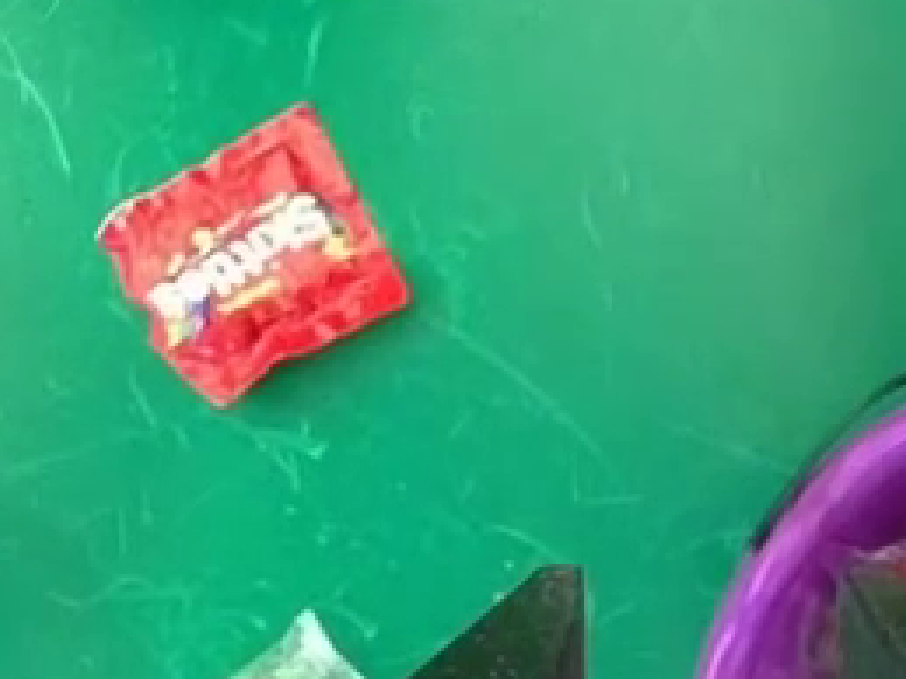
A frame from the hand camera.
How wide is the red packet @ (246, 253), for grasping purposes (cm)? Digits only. 7.4
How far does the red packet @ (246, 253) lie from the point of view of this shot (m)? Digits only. 0.350
